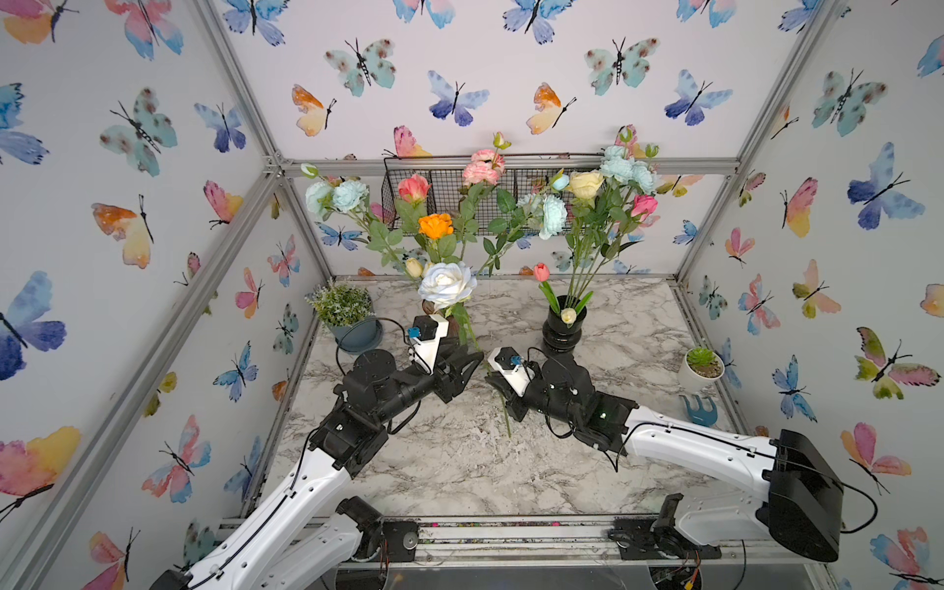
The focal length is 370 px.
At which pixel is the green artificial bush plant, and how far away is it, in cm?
(340, 305), 93.3 cm
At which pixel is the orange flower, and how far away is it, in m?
(434, 226), 0.814 m
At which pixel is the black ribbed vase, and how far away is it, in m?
(554, 327), 0.939 m
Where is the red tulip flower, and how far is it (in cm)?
(542, 272), 82.3 cm
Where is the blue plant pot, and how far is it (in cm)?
(355, 341), 101.7 cm
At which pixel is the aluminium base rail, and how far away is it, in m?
(451, 541), 0.763 m
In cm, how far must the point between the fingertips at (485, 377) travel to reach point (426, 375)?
18.3
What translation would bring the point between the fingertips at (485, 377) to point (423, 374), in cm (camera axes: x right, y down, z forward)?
-9.9, -3.2, -15.4
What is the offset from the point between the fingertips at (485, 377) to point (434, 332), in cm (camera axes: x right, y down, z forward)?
-7.7, -10.1, -17.6
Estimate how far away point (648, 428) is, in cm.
53.3
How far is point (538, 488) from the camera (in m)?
0.823
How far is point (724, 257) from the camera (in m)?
1.042
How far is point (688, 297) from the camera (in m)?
1.242
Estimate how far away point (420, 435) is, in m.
0.898
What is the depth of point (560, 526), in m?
0.782
